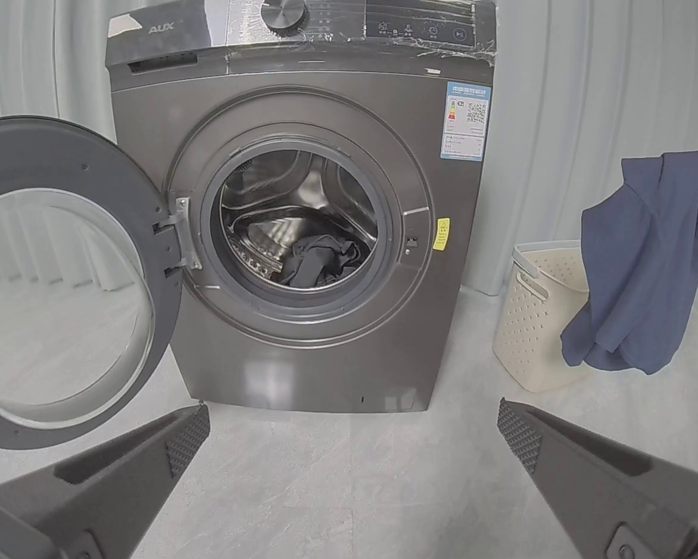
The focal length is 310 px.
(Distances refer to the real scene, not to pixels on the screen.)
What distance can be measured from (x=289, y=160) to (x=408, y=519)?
80.8cm

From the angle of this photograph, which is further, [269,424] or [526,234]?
[526,234]

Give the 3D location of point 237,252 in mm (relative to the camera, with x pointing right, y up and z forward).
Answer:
(-223, 52, 598)

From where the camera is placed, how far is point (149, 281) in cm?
42.9

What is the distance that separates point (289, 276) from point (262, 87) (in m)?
0.450

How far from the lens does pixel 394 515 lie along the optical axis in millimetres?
521

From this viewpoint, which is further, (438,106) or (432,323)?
(432,323)

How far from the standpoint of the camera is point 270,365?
2.075 feet

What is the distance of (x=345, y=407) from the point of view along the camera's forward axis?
0.702m

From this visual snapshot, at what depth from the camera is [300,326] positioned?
58.3 cm

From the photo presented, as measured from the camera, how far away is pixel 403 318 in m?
0.565

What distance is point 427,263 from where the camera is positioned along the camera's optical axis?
0.508m

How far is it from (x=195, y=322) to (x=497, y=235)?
3.330 feet

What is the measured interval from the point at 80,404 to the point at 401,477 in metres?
0.597

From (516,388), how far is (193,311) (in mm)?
838

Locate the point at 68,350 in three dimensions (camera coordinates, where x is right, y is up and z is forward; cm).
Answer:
(-93.4, -25.9, 80.8)

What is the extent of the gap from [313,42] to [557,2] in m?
0.969

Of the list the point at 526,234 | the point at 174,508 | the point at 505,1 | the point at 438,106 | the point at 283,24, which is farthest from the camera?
the point at 526,234

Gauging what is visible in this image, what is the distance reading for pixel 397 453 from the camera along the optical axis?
2.101 feet

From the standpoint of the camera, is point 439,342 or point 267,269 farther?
point 267,269

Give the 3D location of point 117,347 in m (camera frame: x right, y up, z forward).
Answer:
(-0.740, -0.232, 0.846)

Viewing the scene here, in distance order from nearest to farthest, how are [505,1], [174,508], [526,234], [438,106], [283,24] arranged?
[283,24] < [438,106] < [174,508] < [505,1] < [526,234]

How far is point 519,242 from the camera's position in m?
1.125
